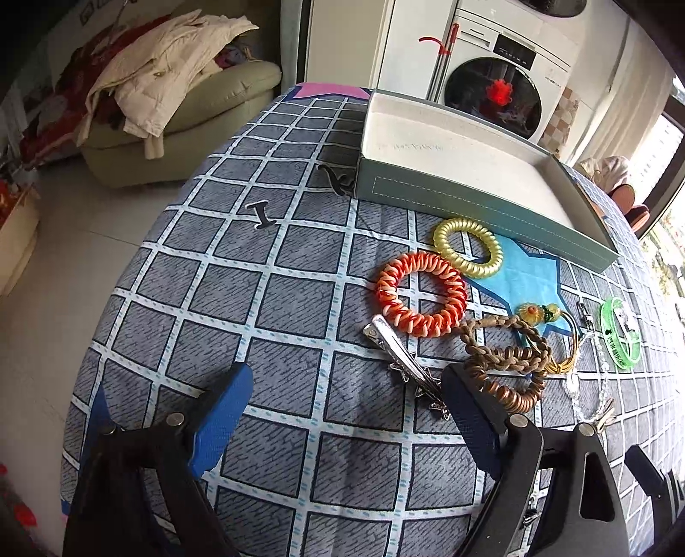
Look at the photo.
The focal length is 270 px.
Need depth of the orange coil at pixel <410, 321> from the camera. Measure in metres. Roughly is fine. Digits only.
0.13
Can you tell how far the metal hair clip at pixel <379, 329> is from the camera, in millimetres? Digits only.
127
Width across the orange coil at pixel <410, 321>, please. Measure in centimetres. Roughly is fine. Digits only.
5
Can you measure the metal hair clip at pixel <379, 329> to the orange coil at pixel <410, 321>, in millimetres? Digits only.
16
